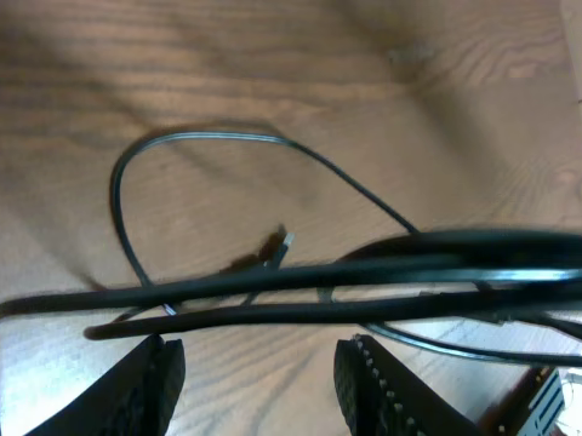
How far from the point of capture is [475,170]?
0.49 metres

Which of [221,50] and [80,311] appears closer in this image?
[80,311]

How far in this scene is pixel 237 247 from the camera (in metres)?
0.27

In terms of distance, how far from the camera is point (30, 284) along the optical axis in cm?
19.1

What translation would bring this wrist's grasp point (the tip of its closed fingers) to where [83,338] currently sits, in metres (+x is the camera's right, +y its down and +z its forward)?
(-0.104, 0.032, 0.110)

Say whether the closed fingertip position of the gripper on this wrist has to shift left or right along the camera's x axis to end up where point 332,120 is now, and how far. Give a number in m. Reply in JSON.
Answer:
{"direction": "right", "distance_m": 0.043}

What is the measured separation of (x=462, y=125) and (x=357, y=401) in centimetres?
46.2

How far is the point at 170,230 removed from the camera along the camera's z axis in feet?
0.79

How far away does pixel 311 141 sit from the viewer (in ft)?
1.05

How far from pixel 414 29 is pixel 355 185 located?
0.20m

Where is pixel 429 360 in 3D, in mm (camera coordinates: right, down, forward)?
(138, 143, 404)

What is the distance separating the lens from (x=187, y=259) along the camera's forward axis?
9.69 inches

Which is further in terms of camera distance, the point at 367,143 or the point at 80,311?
the point at 367,143

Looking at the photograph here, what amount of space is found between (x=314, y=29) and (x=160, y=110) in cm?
16.4

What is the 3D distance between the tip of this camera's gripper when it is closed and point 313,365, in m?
0.23

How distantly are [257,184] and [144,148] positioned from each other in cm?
8.4

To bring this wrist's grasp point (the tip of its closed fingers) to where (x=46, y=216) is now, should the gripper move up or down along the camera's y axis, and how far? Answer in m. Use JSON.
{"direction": "up", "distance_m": 0.035}

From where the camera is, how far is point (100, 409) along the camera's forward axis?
5.9cm

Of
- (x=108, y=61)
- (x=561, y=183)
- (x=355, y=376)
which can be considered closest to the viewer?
(x=355, y=376)

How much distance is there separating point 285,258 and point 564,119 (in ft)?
2.10

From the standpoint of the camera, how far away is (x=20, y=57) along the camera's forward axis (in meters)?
0.19

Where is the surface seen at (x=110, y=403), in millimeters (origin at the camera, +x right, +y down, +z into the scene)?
(-29, 30, 60)

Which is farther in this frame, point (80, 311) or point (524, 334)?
point (524, 334)

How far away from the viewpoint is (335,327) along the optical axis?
324 millimetres

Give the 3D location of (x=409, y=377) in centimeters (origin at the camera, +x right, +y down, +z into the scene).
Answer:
(2.2, 3.0, 7.6)

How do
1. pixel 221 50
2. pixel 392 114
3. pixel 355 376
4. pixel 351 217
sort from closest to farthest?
pixel 355 376 < pixel 221 50 < pixel 351 217 < pixel 392 114

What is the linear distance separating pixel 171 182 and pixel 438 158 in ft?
1.01
